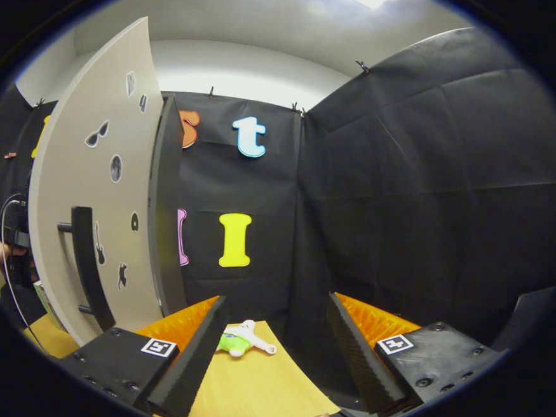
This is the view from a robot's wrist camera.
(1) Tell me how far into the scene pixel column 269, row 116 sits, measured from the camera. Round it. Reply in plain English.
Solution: The distance from the camera to pixel column 269, row 116 is 1.07 m.
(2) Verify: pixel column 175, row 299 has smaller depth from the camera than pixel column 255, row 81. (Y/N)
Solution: Y.
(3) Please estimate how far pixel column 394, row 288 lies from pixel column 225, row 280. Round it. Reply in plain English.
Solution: Pixel column 225, row 280 lies at a distance from pixel column 394, row 288 of about 0.78 m.
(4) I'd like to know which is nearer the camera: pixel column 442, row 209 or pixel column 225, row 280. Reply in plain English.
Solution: In the depth comparison of pixel column 442, row 209 and pixel column 225, row 280, the closer one is pixel column 442, row 209.
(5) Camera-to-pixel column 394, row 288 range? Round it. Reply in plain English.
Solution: Along the camera's viewing axis, pixel column 394, row 288 is 0.52 m out.
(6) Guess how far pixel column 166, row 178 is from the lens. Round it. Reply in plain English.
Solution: Seen from the camera, pixel column 166, row 178 lies at a depth of 0.49 m.
